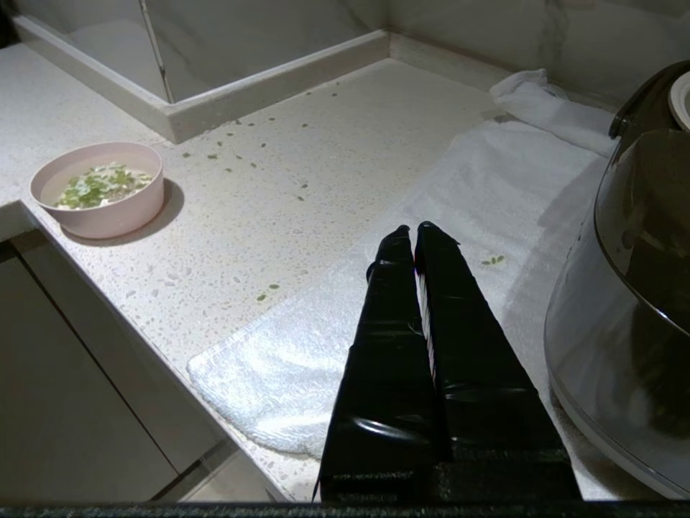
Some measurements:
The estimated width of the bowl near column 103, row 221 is 12.1 cm.
